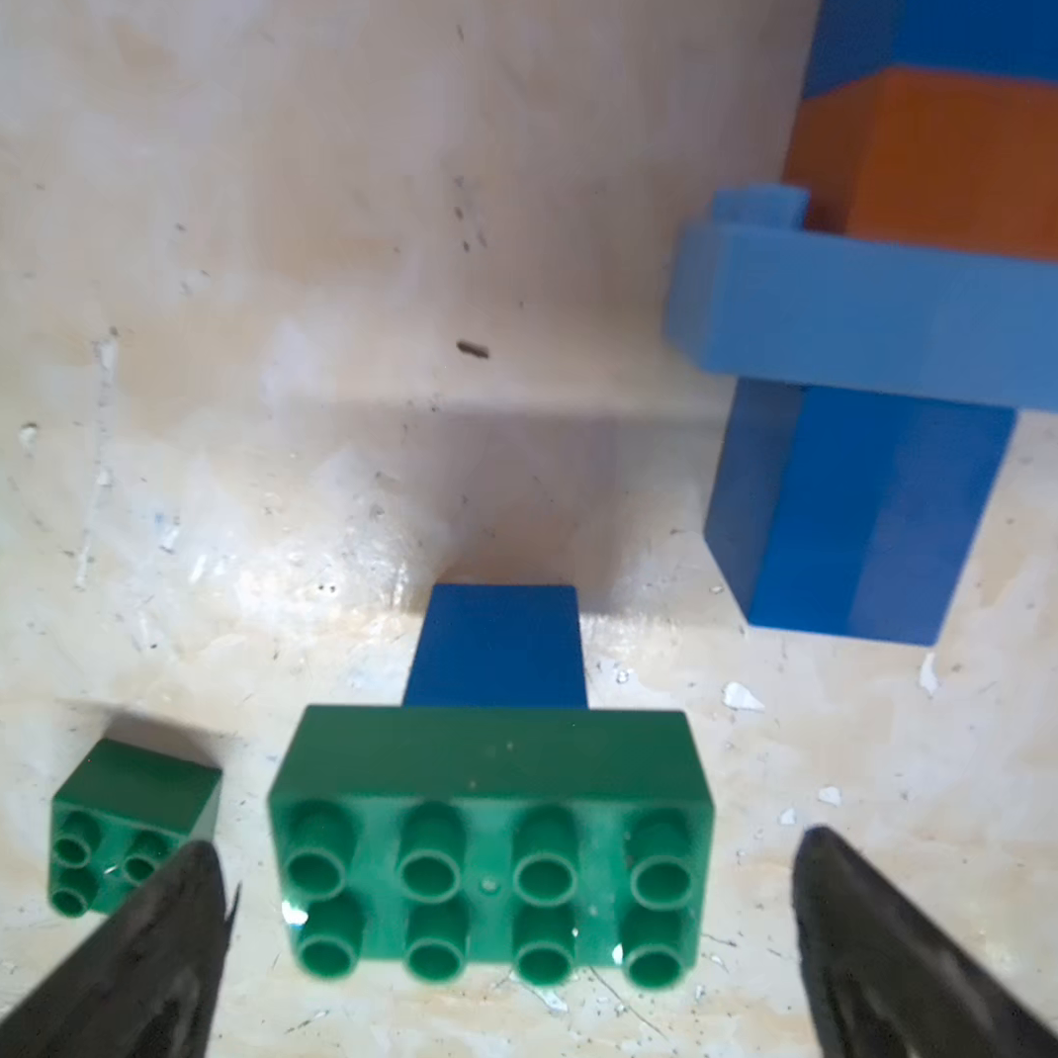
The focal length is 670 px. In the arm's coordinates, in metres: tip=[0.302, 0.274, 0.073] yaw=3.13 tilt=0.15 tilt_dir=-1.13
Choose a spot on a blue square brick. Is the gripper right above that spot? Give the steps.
Blue square brick: pixel (494, 641)
Where the gripper would land: (509, 871)
Offset right in the picture ~ -0.005 m
Offset up in the picture ~ 0.011 m
Picture right, in the arm's axes = (cos(yaw), sin(yaw)) = (cos(3.13), sin(3.13)) = (-1.000, 0.012)
Picture up, in the arm's axes = (-sin(yaw), cos(yaw)) = (-0.012, -1.000)
Move = offset right * picture right + offset up * picture up = -0.005 * (-1.000, 0.012) + 0.011 * (-0.012, -1.000) = (0.005, -0.011) m
Goal = tip + move = (0.302, 0.274) + (0.005, -0.011) = (0.307, 0.263) m
Length of the move = sqrt(0.005**2 + (-0.011)**2) = 0.012 m
Lined up (within 0.02 m)? 0.012 < 0.02, so yes
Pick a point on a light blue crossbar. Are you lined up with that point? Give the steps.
Light blue crossbar: pixel (925, 344)
Where the gripper would land: (509, 871)
Offset right in the picture ~ 0.057 m
Offset up in the picture ~ 0.067 m
Picture right, in the arm's axes = (cos(yaw), sin(yaw)) = (cos(3.13), sin(3.13)) = (-1.000, 0.012)
Picture up, in the arm's axes = (-sin(yaw), cos(yaw)) = (-0.012, -1.000)
Move = offset right * picture right + offset up * picture up = 0.057 * (-1.000, 0.012) + 0.067 * (-0.012, -1.000) = (-0.058, -0.066) m
Goal = tip + move = (0.302, 0.274) + (-0.058, -0.066) = (0.244, 0.208) m
Length of the move = sqrt((-0.058)**2 + (-0.066)**2) = 0.088 m
Lined up (within 0.02 m)? 0.088 >= 0.02, so no
